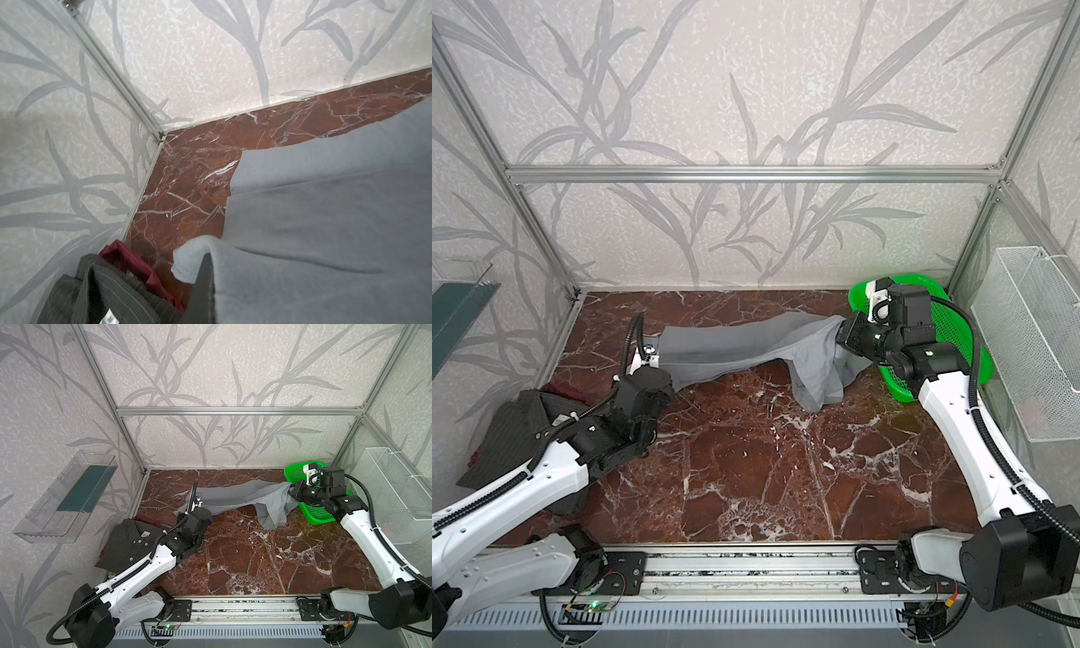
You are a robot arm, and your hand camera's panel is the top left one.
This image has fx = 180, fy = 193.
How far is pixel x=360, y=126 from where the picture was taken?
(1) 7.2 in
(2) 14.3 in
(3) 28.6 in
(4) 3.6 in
2
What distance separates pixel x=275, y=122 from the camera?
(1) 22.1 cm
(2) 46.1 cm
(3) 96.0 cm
2
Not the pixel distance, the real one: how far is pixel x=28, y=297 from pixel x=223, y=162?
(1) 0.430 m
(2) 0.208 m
1
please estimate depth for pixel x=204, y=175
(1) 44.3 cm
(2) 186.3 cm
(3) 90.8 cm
1
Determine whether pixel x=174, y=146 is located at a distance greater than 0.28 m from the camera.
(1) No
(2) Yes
2
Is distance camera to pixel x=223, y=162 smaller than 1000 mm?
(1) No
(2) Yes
2
